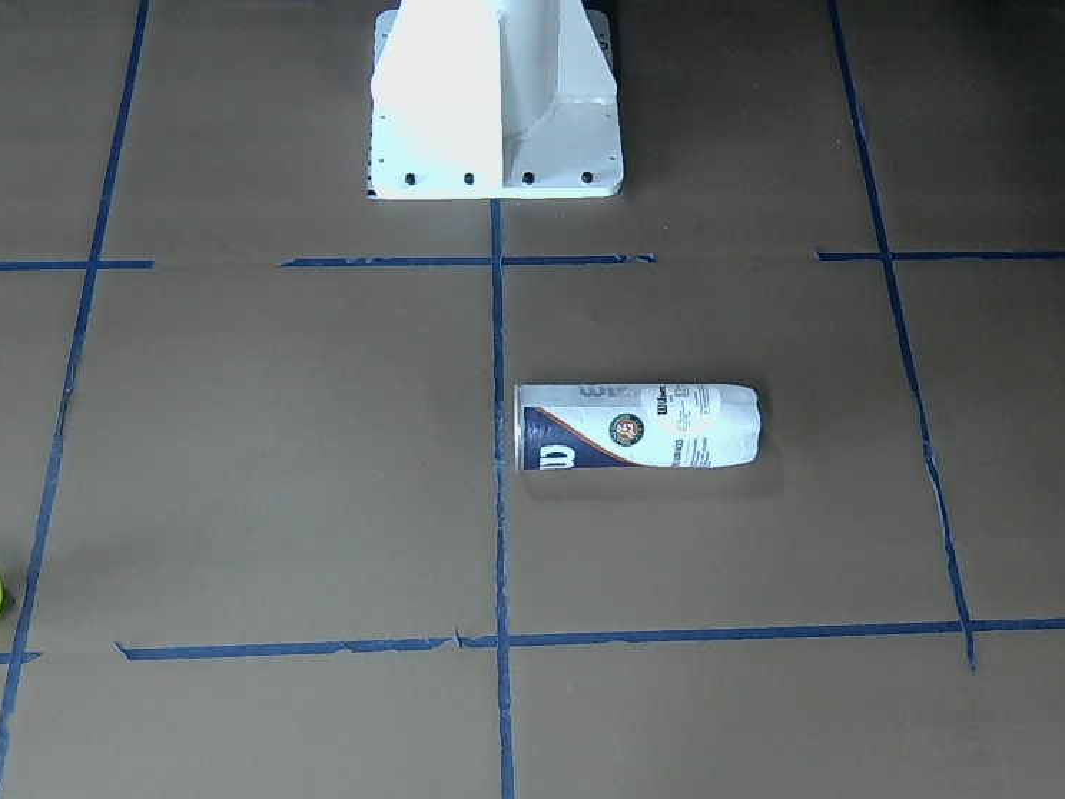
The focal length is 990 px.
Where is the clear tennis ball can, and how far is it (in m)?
(557, 427), 0.842 m
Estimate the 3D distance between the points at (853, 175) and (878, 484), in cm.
37.2
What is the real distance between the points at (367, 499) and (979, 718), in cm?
55.7
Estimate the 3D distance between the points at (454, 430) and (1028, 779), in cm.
57.6
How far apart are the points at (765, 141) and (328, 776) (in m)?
0.791
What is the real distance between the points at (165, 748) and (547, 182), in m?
0.652
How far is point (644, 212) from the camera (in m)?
1.025
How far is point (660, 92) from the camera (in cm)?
109.7
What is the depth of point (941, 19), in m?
1.171
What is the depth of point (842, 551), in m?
0.883
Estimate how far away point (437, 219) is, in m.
1.013
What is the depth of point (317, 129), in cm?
105.9
